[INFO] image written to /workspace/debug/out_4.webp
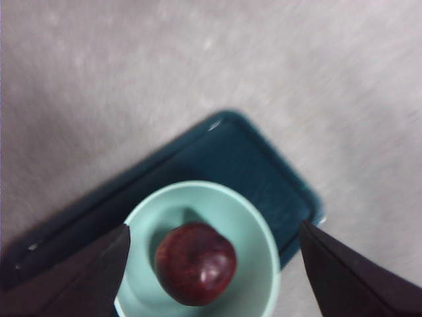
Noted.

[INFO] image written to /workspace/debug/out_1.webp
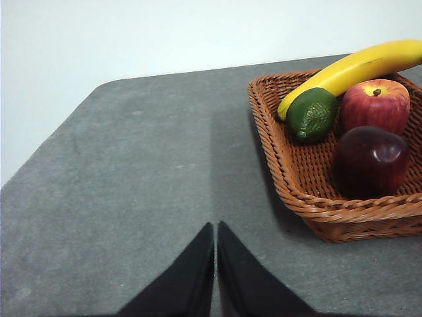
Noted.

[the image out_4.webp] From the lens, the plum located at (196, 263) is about 217 millimeters away.
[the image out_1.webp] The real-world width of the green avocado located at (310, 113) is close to 53 millimeters.
